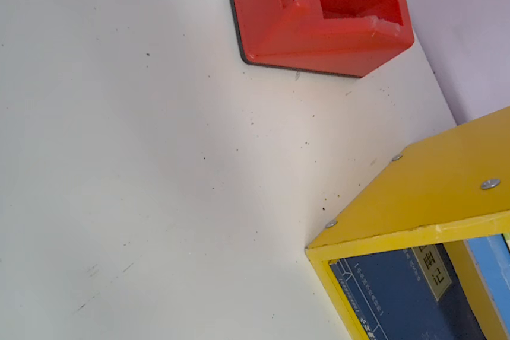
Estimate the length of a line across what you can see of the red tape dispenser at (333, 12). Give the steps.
True size ~ 15.5 cm
Endpoints: (230, 0), (409, 21)
Apparent size = sqrt((409 - 230)**2 + (21 - 0)**2) = 180 px
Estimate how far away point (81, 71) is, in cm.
24.7
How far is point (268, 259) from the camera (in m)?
0.31
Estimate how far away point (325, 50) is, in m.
0.33
